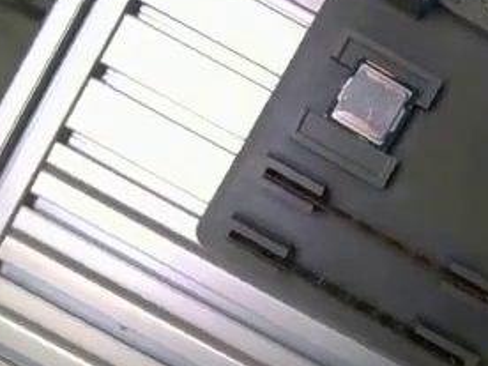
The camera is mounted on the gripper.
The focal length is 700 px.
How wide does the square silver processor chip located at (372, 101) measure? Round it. ~4 centimeters.
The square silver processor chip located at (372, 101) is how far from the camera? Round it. ~36 centimeters.
